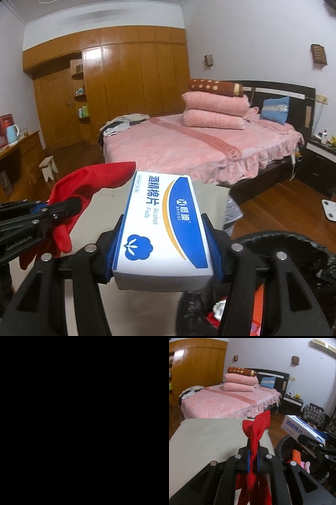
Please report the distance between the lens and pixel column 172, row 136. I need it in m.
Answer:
1.2
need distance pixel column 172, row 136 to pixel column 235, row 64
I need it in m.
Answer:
2.0
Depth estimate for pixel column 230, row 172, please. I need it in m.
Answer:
0.9
